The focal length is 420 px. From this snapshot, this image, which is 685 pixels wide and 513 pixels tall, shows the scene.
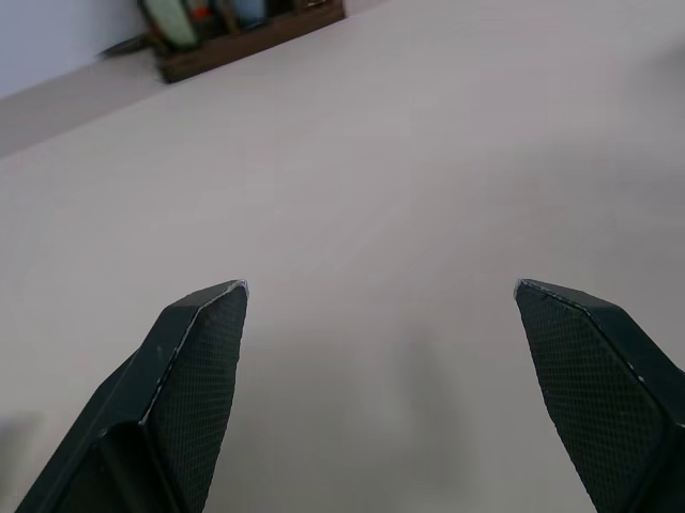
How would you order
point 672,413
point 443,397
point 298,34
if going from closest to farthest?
point 672,413
point 443,397
point 298,34

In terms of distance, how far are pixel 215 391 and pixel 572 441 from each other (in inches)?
2.64

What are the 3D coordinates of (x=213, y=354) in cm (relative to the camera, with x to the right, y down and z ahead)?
(-2.3, 1.8, 7.7)

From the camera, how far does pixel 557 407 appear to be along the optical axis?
0.083 meters

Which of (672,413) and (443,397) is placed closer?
(672,413)

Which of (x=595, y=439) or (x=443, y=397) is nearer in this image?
(x=595, y=439)

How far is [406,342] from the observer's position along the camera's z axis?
147mm

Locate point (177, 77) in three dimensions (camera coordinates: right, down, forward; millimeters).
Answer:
(-174, -192, 444)

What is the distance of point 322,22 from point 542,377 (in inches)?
18.81

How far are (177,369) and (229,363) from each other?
24 millimetres

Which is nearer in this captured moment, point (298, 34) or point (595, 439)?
point (595, 439)

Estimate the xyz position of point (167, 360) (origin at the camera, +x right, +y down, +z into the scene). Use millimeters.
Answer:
(-26, 15, 63)

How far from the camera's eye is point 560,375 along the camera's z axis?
8.2 centimetres

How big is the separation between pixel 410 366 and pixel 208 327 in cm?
8.2

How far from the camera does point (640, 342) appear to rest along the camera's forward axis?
6.7 centimetres

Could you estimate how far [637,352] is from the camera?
65mm

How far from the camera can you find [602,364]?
0.226 ft

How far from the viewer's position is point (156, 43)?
1.517 feet

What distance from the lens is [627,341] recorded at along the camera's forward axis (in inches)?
2.65

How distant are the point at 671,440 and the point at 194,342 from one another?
7.1cm

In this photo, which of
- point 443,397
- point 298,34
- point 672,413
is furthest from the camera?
point 298,34

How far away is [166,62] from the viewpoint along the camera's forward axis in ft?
1.473
